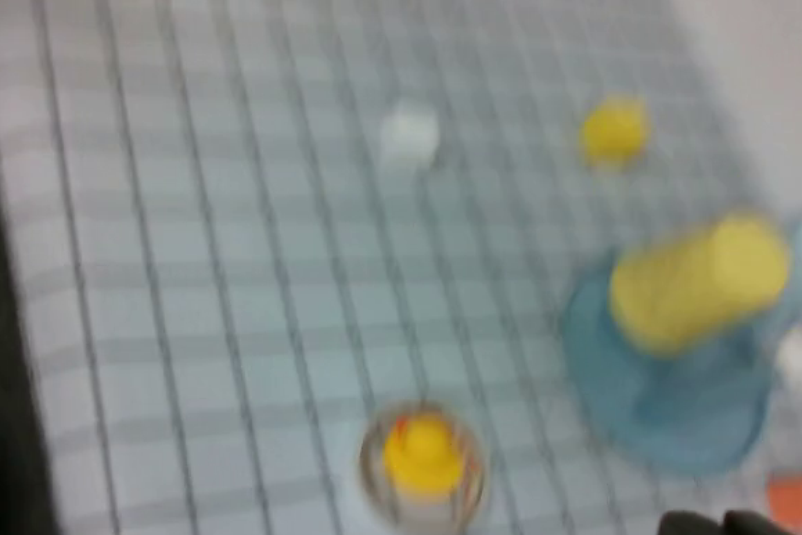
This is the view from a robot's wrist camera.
For a two-finger grasp, how wide is the cup seen at [697, 284], in m? Return JSON.
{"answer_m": 0.060}

